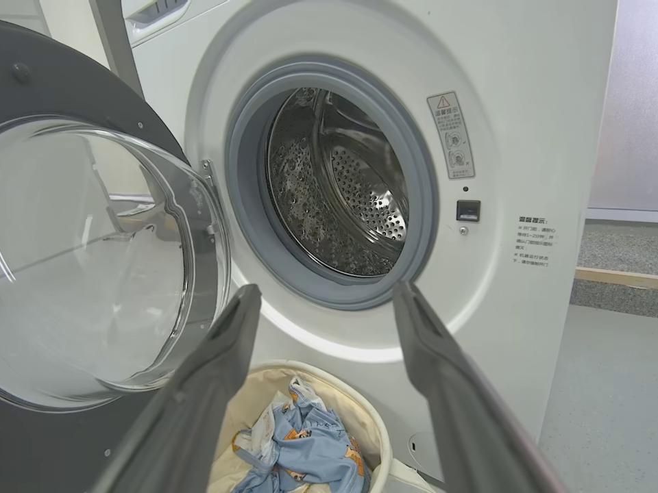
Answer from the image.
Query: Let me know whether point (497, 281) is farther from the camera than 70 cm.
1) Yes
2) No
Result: 2
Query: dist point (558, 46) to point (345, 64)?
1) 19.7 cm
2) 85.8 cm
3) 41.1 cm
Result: 1
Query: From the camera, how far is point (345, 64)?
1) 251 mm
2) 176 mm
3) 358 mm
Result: 3
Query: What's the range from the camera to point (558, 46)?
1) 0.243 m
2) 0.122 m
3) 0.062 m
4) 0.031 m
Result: 1
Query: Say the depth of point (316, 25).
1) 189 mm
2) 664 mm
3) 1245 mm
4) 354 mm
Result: 4
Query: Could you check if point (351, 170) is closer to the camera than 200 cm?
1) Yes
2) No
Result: 1
